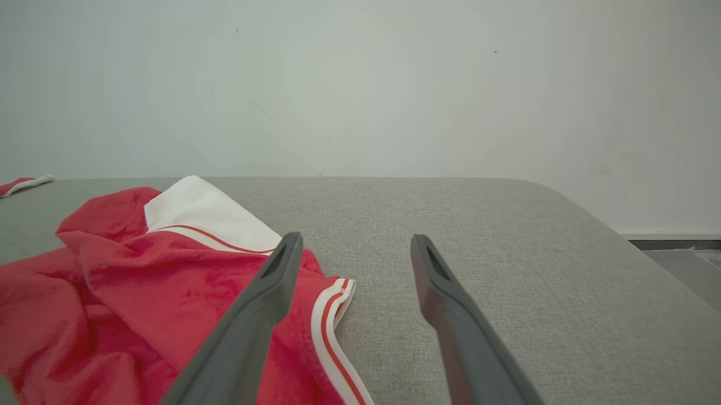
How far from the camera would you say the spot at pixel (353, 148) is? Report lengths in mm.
Around 704 mm.
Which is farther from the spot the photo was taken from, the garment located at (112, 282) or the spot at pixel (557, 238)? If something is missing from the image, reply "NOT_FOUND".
The spot at pixel (557, 238).
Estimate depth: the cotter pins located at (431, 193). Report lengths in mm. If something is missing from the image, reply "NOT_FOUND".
NOT_FOUND
